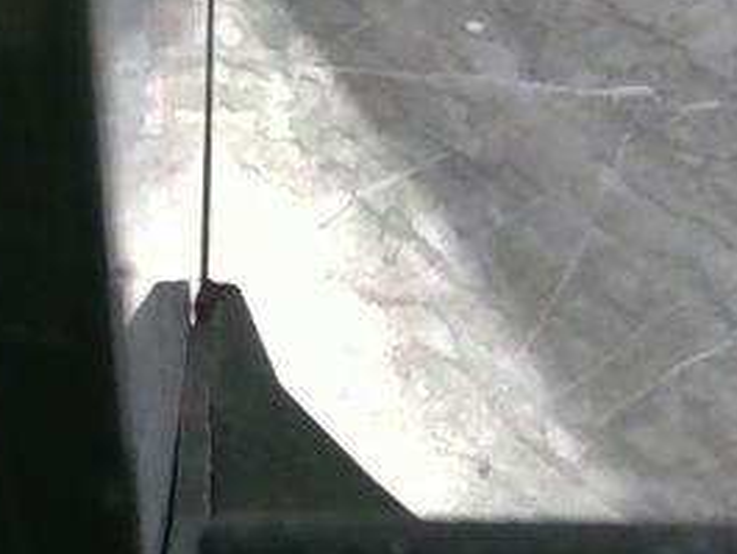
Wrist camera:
Prompt: How much distance separates the camera from point (x=362, y=215) in cm?
Response: 31.1

Prompt: From the camera's point of view, is point (x=254, y=474) more than 12 cm away?
Response: No

Prompt: Give me the range from the camera to point (x=482, y=385). [cm]
Response: 29.3

